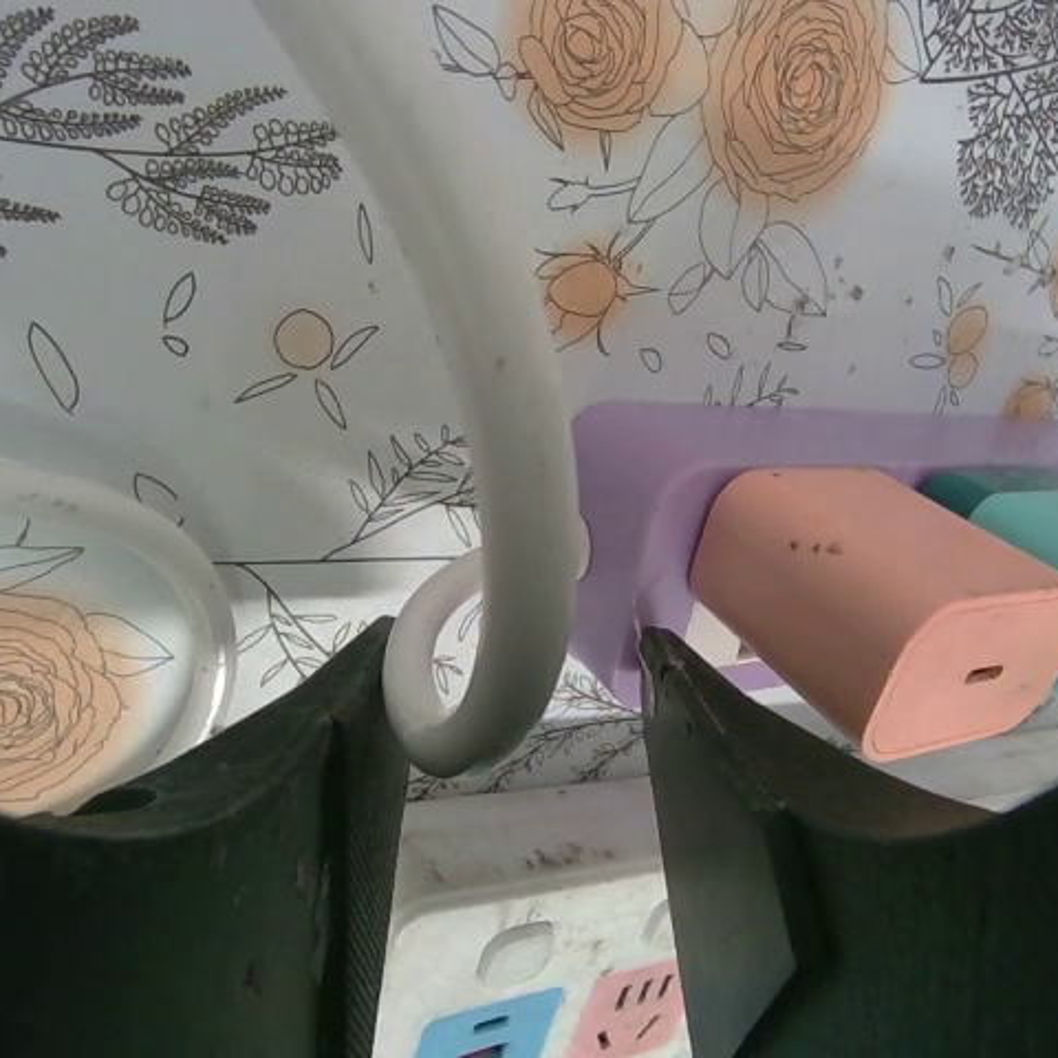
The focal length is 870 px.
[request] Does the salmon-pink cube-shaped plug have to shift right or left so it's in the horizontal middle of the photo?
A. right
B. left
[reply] B
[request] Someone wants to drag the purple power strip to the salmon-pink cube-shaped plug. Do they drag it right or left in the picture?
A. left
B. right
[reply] B
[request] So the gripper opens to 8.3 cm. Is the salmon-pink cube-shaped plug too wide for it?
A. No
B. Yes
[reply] A
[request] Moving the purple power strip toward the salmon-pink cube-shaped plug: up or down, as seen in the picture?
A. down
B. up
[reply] A
